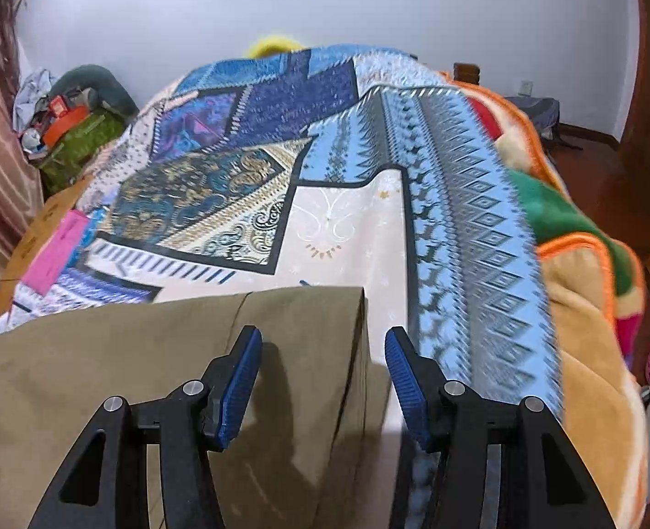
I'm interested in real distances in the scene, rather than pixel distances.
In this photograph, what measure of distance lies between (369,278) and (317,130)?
207mm

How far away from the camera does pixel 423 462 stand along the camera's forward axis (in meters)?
0.104

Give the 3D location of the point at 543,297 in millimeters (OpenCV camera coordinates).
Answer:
(126, 19, 127)

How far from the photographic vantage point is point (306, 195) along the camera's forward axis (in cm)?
21.6

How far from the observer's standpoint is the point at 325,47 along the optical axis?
17.04 inches

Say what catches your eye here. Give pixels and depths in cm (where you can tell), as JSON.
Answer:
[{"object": "pants", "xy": [123, 373], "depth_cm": 12.0}, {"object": "orange blanket", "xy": [581, 281]}]

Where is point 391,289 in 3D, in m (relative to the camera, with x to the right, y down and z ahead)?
(0.039, 0.015, 0.161)

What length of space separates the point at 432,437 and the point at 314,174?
0.207 metres

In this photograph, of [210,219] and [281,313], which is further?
[210,219]

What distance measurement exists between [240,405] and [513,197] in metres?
0.202

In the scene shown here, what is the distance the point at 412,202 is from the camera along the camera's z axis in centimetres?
18.5

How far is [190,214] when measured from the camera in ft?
0.683

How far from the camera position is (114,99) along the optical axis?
39.81 inches

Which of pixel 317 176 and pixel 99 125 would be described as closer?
pixel 317 176

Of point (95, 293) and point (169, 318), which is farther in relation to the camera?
point (95, 293)

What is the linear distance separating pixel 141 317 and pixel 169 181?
14.6cm

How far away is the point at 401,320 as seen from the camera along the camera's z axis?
5.93 inches

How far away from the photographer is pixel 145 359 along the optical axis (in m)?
0.124
